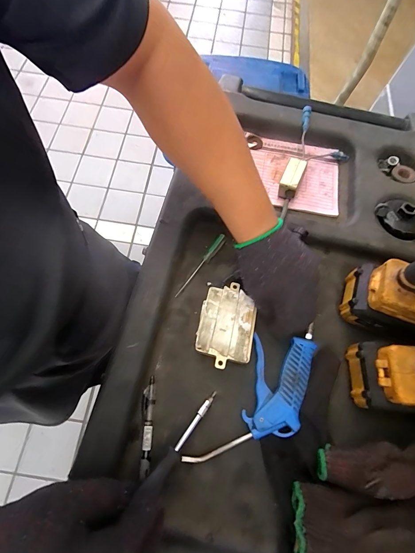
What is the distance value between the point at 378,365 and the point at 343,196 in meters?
0.29

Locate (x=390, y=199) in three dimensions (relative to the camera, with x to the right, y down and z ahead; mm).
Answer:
(298, -127, 471)

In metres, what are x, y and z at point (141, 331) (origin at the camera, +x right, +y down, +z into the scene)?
(-0.085, 0.070, 0.365)

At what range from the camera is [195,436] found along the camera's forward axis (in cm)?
35.5

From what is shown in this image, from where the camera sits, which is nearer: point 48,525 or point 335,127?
point 48,525

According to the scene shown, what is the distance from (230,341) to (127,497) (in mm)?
192

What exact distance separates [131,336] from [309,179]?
15.59 inches

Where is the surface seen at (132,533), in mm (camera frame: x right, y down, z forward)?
(-64, 217, 248)

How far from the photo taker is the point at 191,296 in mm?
415

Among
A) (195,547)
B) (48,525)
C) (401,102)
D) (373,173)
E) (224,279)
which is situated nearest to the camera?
(48,525)

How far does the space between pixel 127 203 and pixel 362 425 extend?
4.622ft

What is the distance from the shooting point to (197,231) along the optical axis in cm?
44.7

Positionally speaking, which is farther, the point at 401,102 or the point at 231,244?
the point at 401,102

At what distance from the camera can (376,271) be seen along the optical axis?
1.215 ft

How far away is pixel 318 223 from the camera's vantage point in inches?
17.69

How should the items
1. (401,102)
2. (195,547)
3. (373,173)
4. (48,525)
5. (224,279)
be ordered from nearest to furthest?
1. (48,525)
2. (195,547)
3. (224,279)
4. (373,173)
5. (401,102)

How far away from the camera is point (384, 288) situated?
344mm

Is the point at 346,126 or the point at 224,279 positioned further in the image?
the point at 346,126

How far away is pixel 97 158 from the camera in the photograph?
1.57 meters

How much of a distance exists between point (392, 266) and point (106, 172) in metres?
1.59

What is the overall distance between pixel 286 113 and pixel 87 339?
1.681 feet

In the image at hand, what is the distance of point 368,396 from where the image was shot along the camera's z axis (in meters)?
0.34

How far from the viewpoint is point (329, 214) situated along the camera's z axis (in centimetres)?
48.2
